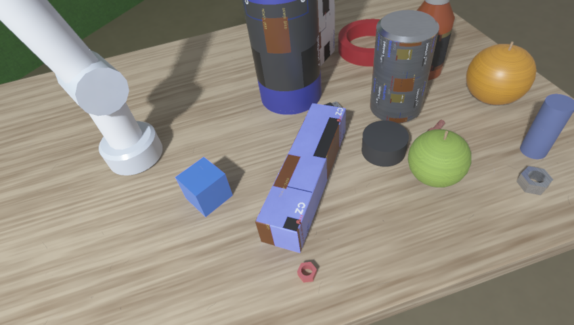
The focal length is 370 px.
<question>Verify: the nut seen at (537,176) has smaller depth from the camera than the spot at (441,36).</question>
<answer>yep</answer>
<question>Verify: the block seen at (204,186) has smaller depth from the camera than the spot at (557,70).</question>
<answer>yep</answer>
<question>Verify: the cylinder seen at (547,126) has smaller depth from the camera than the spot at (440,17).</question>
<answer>yep</answer>
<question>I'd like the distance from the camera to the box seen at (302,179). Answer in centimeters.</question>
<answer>37.9 centimeters</answer>
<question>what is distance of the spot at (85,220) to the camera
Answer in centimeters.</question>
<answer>42.2 centimeters</answer>
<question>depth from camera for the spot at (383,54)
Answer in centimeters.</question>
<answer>41.1 centimeters</answer>
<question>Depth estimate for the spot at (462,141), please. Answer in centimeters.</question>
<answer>37.2 centimeters</answer>
